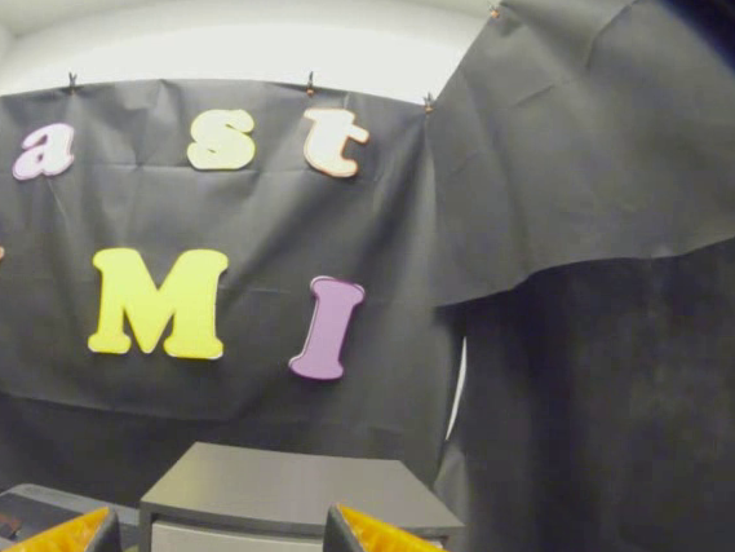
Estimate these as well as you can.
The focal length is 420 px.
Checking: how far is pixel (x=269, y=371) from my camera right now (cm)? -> Pixel (x=269, y=371) sits about 99.5 cm away.
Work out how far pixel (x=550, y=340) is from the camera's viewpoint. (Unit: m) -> I'd estimate 0.755 m.
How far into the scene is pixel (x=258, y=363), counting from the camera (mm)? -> I'd say 990 mm.
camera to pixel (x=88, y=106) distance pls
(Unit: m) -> I'd say 1.097 m.
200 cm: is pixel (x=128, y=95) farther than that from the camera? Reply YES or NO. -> NO
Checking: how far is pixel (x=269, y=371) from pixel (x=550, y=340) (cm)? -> About 67.7 cm.
